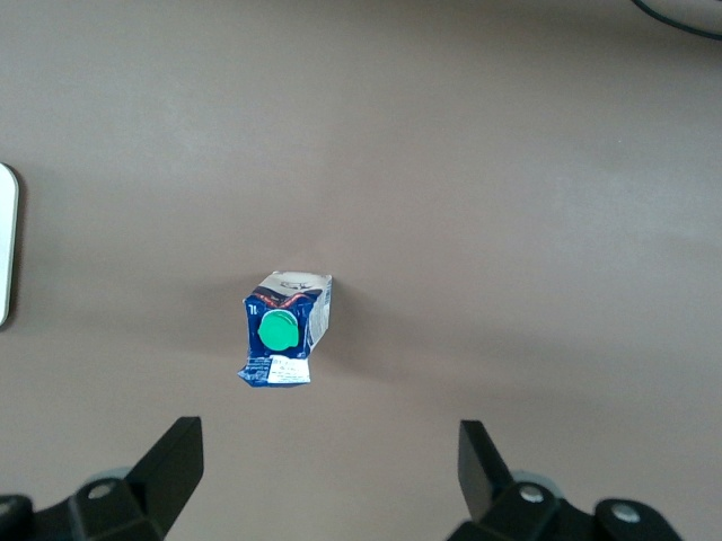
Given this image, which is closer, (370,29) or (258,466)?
(370,29)

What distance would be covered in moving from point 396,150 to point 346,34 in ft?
0.49

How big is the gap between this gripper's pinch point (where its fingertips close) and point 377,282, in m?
0.40

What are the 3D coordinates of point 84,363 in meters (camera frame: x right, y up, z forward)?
(-0.367, -0.120, 0.568)

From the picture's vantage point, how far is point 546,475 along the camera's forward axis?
0.59 meters

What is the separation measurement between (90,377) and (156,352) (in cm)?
9.5

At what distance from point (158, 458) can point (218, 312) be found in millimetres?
457

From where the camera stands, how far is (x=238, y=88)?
1.728 ft

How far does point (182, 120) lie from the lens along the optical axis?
0.53 m

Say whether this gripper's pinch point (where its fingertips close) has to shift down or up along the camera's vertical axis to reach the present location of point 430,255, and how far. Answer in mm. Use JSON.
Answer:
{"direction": "up", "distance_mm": 81}

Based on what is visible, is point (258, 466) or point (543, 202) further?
point (258, 466)

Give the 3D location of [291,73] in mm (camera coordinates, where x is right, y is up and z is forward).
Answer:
(-87, 240, 525)

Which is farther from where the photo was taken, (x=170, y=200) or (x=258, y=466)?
(x=258, y=466)

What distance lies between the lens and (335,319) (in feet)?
1.84

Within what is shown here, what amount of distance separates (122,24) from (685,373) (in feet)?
2.74

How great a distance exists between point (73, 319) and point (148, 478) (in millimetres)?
550

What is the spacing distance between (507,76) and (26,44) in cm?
57.9

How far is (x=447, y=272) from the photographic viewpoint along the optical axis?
55.4 centimetres

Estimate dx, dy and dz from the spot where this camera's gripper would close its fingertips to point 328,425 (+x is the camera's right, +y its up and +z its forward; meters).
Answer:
(-0.036, -0.144, 0.415)

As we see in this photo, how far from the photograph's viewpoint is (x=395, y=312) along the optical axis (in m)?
0.56

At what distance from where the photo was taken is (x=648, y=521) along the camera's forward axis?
0.09 meters

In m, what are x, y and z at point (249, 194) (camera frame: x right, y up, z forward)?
(-0.142, 0.097, 0.542)

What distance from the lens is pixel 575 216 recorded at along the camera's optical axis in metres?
0.55

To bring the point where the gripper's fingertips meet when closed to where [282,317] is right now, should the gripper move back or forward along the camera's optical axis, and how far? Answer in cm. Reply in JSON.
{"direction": "forward", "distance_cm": 18.9}

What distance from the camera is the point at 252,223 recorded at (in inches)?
21.52
